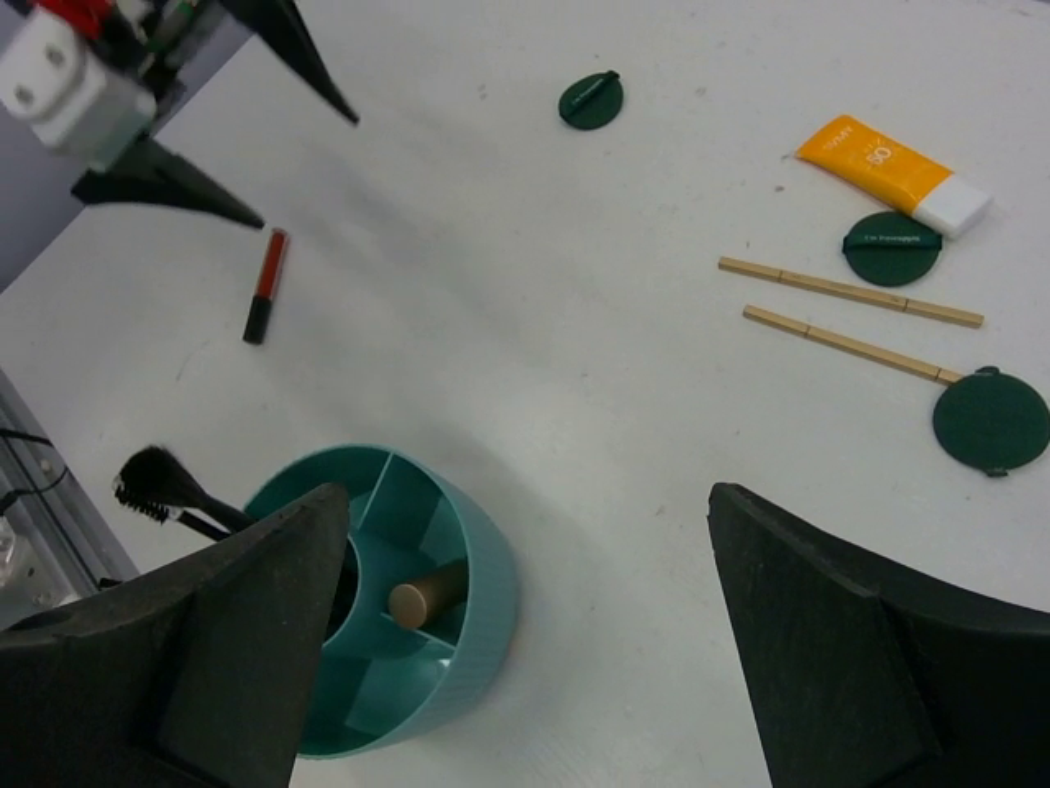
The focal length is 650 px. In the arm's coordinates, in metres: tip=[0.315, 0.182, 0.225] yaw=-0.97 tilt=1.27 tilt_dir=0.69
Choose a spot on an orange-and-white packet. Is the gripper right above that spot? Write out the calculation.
Orange-and-white packet: at (894, 169)
Spot straight below the gripper: (648, 608)
Offset right in the image ≈ 0.175 m
Offset up in the image ≈ 0.249 m
Image right, in the arm's axes = (cos(yaw), sin(yaw)) = (cos(-0.97), sin(-0.97)) = (0.565, -0.825)
Image up, in the arm's axes = (-sin(yaw), cos(yaw)) = (0.825, 0.565)
Move = offset right × image right + offset up × image up = 0.175 × (0.565, -0.825) + 0.249 × (0.825, 0.565) = (0.304, -0.004) m
Target = tip + move = (0.315, 0.182) + (0.304, -0.004) = (0.619, 0.178) m
Length of the move = √(0.304² + (-0.004)²) = 0.304 m
Lined up (within 0.02 m)? 0.304 ≥ 0.02, so no
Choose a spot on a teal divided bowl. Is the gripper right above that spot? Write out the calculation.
Teal divided bowl: at (478, 560)
Spot straight below the gripper: (648, 608)
Offset right in the image ≈ -0.071 m
Offset up in the image ≈ 0.017 m
Image right, in the arm's axes = (cos(yaw), sin(yaw)) = (cos(-0.97), sin(-0.97)) = (0.565, -0.825)
Image up, in the arm's axes = (-sin(yaw), cos(yaw)) = (0.825, 0.565)
Move = offset right × image right + offset up × image up = -0.071 × (0.565, -0.825) + 0.017 × (0.825, 0.565) = (-0.026, 0.068) m
Target = tip + move = (0.315, 0.182) + (-0.026, 0.068) = (0.289, 0.250) m
Length of the move = √((-0.026)² + 0.068²) = 0.073 m
Lined up (within 0.02 m)? 0.073 ≥ 0.02, so no
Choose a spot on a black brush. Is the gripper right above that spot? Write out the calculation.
Black brush: at (166, 486)
Spot straight below the gripper: (648, 608)
Offset right in the image ≈ -0.175 m
Offset up in the image ≈ 0.037 m
Image right, in the arm's axes = (cos(yaw), sin(yaw)) = (cos(-0.97), sin(-0.97)) = (0.565, -0.825)
Image up, in the arm's axes = (-sin(yaw), cos(yaw)) = (0.825, 0.565)
Move = offset right × image right + offset up × image up = -0.175 × (0.565, -0.825) + 0.037 × (0.825, 0.565) = (-0.068, 0.165) m
Target = tip + move = (0.315, 0.182) + (-0.068, 0.165) = (0.247, 0.347) m
Length of the move = √((-0.068)² + 0.165²) = 0.178 m
Lined up (within 0.02 m)? 0.178 ≥ 0.02, so no
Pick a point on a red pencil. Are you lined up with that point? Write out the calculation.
Red pencil: at (264, 284)
Spot straight below the gripper: (648, 608)
Offset right in the image ≈ -0.287 m
Offset up in the image ≈ 0.261 m
Image right, in the arm's axes = (cos(yaw), sin(yaw)) = (cos(-0.97), sin(-0.97)) = (0.565, -0.825)
Image up, in the arm's axes = (-sin(yaw), cos(yaw)) = (0.825, 0.565)
Move = offset right × image right + offset up × image up = -0.287 × (0.565, -0.825) + 0.261 × (0.825, 0.565) = (0.053, 0.384) m
Target = tip + move = (0.315, 0.182) + (0.053, 0.384) = (0.368, 0.566) m
Length of the move = √(0.053² + 0.384²) = 0.388 m
Lined up (within 0.02 m)? 0.388 ≥ 0.02, so no
